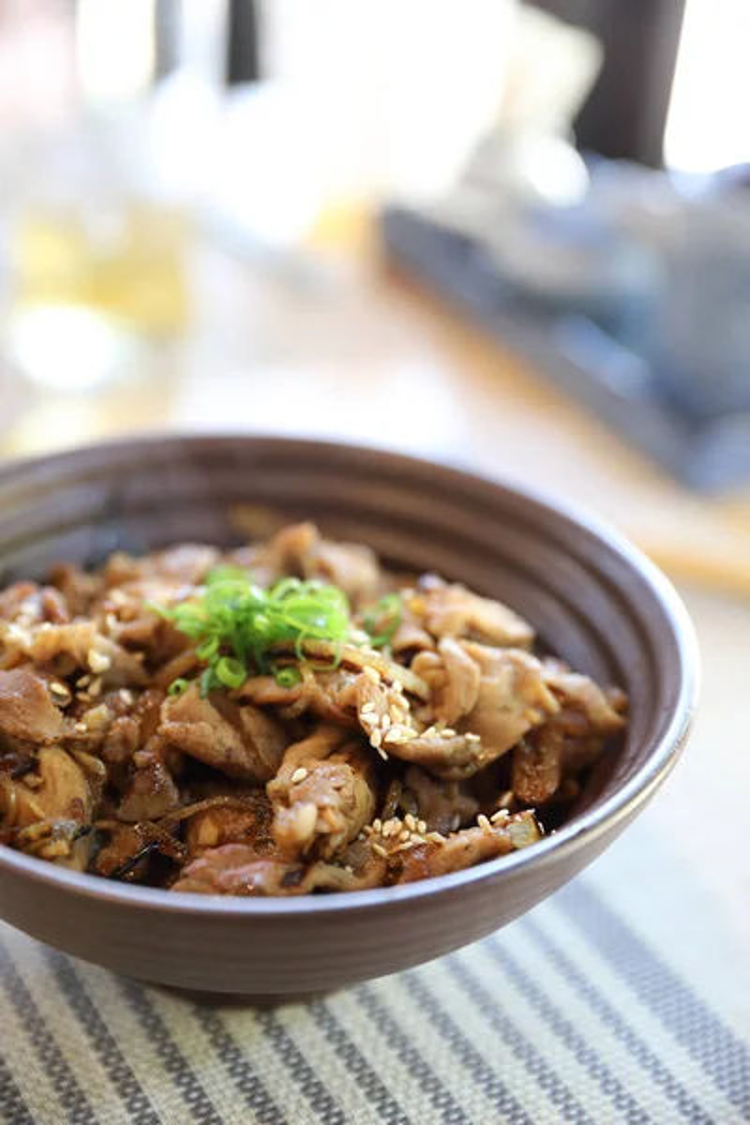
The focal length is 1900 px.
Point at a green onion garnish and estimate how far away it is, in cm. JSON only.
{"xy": [257, 625], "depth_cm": 42.7}
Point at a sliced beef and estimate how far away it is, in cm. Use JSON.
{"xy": [224, 735], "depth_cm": 41.2}
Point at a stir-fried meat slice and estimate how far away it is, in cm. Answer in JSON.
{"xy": [263, 874], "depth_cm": 37.9}
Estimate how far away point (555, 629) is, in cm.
48.4
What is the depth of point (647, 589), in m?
0.450
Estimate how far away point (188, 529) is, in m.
0.511
